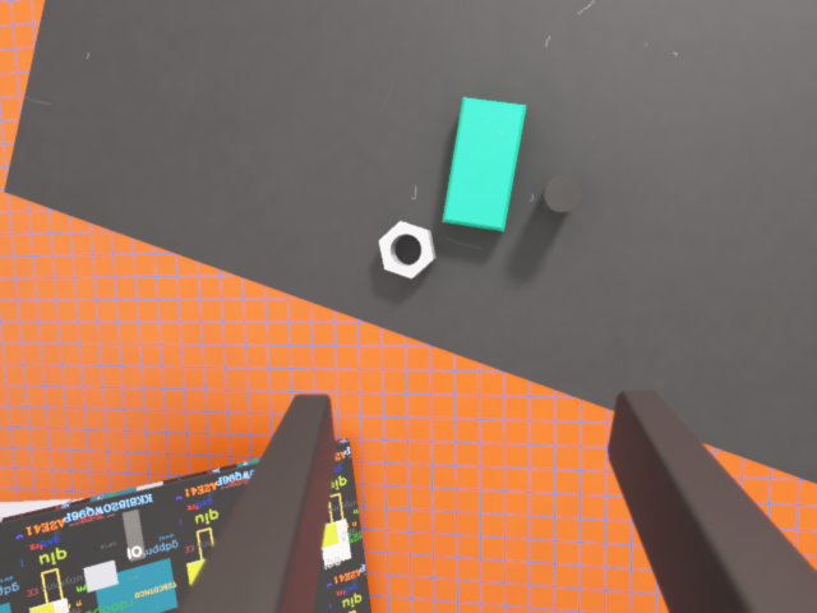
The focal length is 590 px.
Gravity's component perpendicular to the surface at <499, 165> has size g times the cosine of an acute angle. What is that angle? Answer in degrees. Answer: About 0°.
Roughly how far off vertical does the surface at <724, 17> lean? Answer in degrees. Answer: About 90°.
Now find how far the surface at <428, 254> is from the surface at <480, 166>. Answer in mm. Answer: About 51 millimetres.
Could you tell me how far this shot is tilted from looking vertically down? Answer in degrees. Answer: About 11°.
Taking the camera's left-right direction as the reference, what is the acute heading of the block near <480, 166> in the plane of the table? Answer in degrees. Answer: About 81°.
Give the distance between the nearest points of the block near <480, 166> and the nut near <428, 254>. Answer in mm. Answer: About 9 millimetres.
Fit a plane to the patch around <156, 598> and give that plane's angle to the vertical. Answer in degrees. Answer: About 58°.
